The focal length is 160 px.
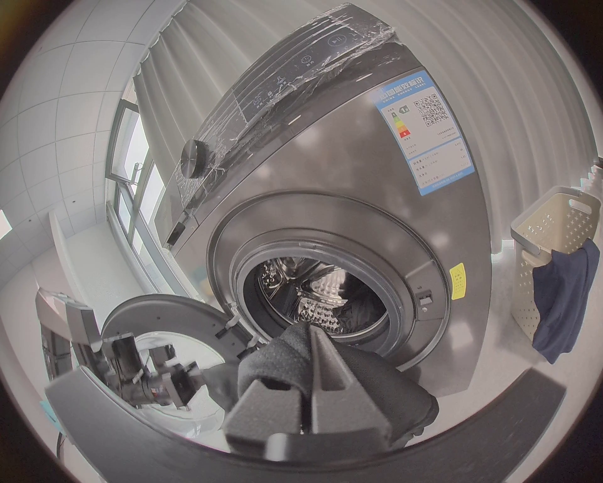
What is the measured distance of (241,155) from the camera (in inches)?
6.98

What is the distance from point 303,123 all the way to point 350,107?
5.0 cm

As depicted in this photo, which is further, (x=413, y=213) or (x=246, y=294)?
(x=246, y=294)

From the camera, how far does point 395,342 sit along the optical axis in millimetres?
225

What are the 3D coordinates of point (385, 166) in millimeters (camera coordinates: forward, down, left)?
(137, -71, -80)

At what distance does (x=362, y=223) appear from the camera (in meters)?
0.175

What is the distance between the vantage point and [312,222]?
0.653 ft

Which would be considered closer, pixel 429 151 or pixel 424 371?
pixel 429 151

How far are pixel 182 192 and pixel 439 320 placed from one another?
464 mm

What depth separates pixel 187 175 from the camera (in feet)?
0.667

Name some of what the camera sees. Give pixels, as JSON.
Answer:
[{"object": "navy cloth", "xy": [563, 296]}]

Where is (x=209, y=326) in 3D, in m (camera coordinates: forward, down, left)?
(0.312, 0.193, 0.209)

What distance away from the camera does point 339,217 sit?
18.2cm

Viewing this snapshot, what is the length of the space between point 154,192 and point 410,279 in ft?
8.289

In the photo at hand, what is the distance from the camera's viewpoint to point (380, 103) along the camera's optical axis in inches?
4.44

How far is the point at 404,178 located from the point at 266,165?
148mm

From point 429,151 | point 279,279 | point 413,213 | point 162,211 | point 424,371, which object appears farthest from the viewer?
point 279,279

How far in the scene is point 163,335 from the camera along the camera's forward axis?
0.865ft
